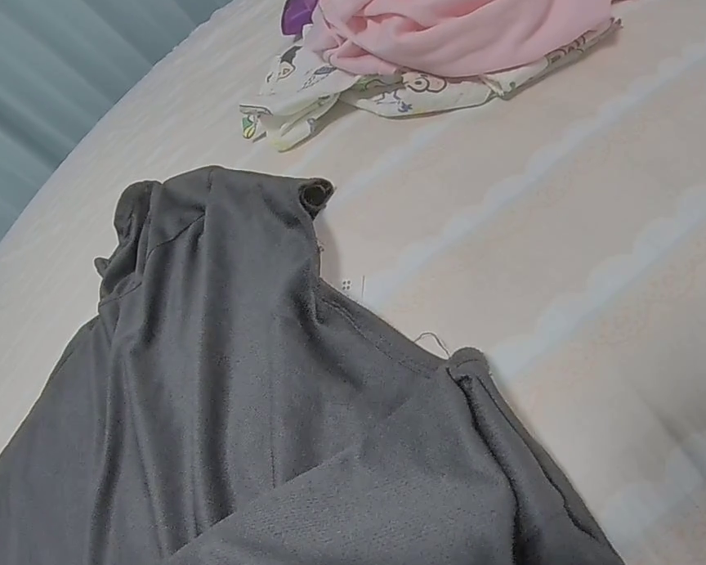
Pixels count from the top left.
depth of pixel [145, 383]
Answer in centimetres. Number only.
26.3
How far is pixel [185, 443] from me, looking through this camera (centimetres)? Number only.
21.9
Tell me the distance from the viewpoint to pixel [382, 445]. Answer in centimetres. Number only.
15.5
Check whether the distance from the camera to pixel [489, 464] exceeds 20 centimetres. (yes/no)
no
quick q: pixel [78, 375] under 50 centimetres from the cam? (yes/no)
yes
